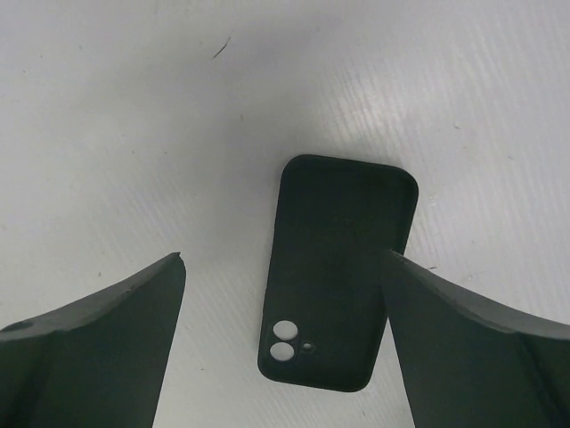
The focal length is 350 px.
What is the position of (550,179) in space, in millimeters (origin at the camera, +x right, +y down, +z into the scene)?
(153, -23, 199)

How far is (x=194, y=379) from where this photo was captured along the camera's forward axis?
25.2cm

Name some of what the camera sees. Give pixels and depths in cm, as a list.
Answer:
- case [338, 268]: 21.7 cm

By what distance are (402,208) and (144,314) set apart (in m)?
0.151

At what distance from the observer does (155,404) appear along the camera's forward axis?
0.382ft

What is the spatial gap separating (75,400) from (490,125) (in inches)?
8.55

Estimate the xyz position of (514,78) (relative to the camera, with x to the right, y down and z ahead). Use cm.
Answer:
(12.2, -7.5, 18.4)

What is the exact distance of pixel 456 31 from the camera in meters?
0.178

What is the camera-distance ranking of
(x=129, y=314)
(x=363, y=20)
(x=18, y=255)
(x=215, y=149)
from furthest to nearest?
1. (x=18, y=255)
2. (x=215, y=149)
3. (x=363, y=20)
4. (x=129, y=314)

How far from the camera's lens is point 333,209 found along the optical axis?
0.675ft

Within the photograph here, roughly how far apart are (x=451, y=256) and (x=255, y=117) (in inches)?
5.74

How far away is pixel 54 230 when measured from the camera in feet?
0.733

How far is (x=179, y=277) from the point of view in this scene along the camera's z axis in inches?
5.58

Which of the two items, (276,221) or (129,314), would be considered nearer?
(129,314)

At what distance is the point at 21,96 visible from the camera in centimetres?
20.0

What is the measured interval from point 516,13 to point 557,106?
0.179ft

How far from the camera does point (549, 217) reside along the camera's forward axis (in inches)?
8.09

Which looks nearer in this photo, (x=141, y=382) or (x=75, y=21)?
(x=141, y=382)
